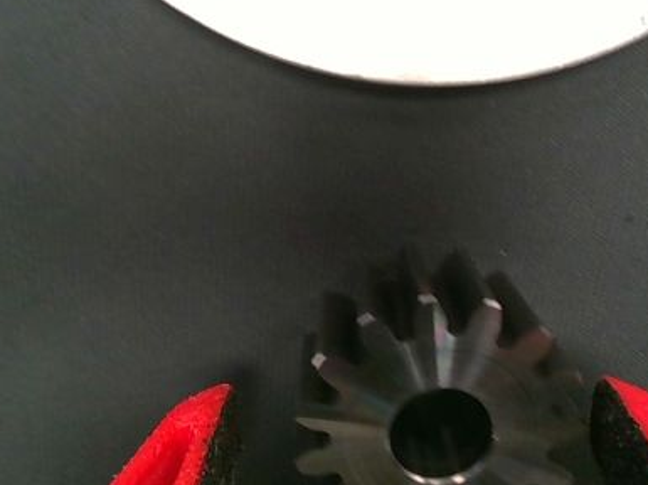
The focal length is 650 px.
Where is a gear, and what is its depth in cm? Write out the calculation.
Location: (438, 413)
Opposite edges: (307, 371), (573, 438)
Size in the image = sqrt((573 - 307)**2 + (438 - 371)**2) = 274 px
Real size ~ 3.9 cm
Distance = focal length * real size / size in the image = 650 * 3.9 / 274 = 9.3 cm
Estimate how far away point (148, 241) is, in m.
0.109
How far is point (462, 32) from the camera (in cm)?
9.4
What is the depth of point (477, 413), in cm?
9.3
